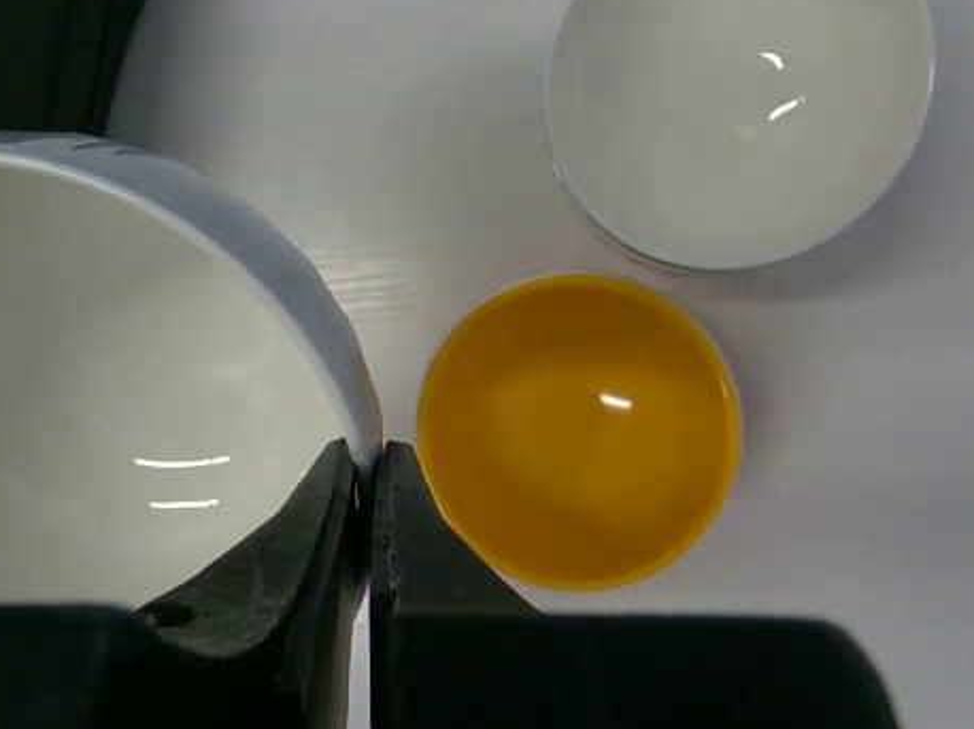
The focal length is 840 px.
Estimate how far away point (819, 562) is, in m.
0.339
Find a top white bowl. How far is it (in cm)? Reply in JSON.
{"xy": [745, 56], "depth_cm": 27.3}
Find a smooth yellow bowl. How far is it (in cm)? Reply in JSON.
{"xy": [579, 421], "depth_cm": 32.9}
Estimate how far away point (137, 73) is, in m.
0.400
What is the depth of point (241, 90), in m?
0.389
